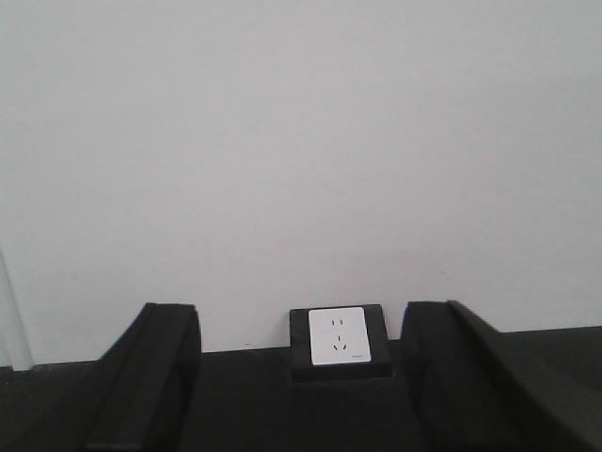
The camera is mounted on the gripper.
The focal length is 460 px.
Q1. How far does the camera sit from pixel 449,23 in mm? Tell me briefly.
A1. 611 mm or so.

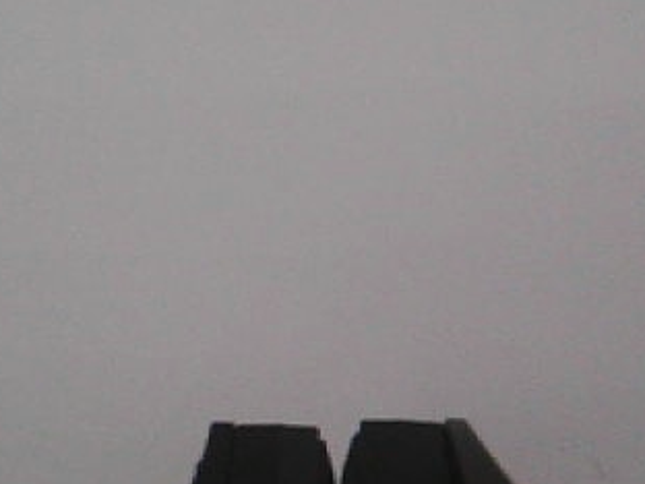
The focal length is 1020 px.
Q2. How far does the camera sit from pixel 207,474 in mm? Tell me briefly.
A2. 104 mm or so.

